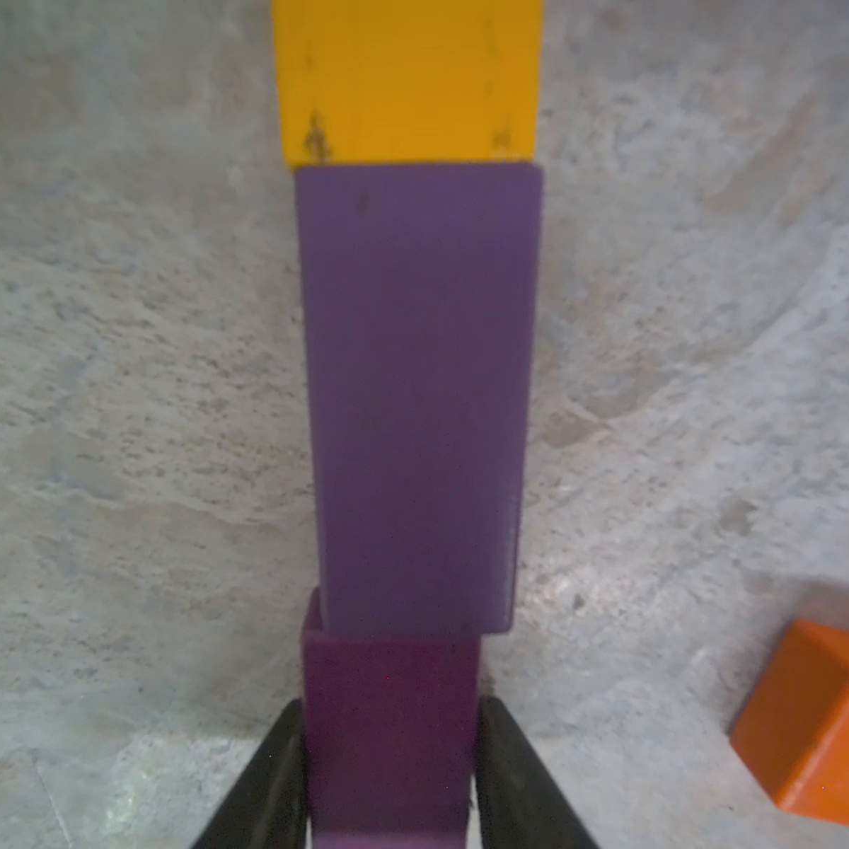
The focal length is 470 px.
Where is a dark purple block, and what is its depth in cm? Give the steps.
Position in the image: (391, 683)
Opposite edges: (303, 729), (476, 729)
Size in the image = 476 - 303 = 173 px
Physical size ≈ 2.8 cm
Depth = focal length * physical size / size in the image = 470 * 2.8 / 173 = 7.6 cm
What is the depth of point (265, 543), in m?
0.082
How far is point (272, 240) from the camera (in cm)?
6.8
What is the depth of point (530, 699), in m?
0.091
